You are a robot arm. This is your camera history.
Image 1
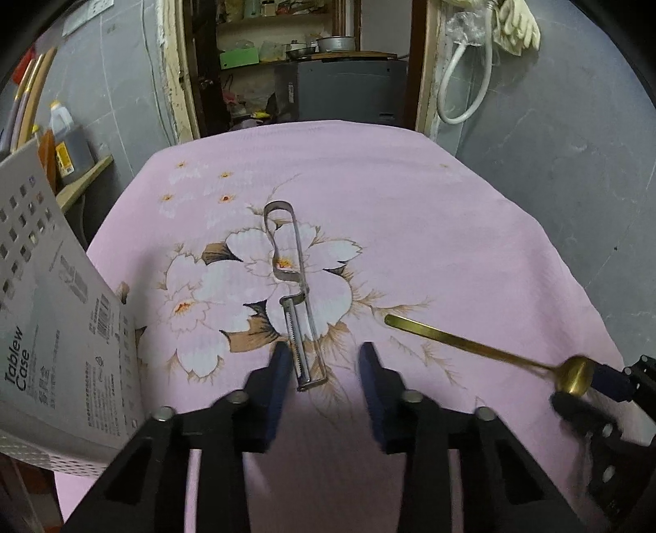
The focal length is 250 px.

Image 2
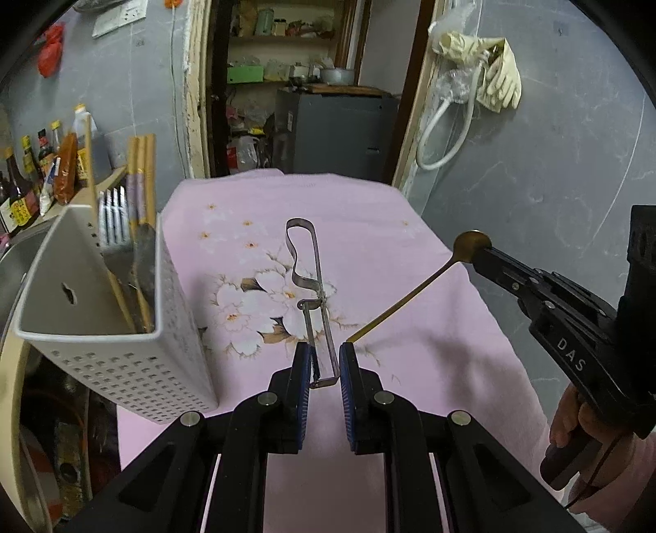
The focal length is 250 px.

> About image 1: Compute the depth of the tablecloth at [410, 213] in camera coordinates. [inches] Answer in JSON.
{"result_in": 7.9}
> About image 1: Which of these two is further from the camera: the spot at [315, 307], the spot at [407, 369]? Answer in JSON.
{"result": "spot at [315, 307]"}
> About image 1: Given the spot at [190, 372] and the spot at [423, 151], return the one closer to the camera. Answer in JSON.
{"result": "spot at [190, 372]"}
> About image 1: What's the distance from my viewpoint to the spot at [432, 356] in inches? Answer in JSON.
{"result_in": 4.9}
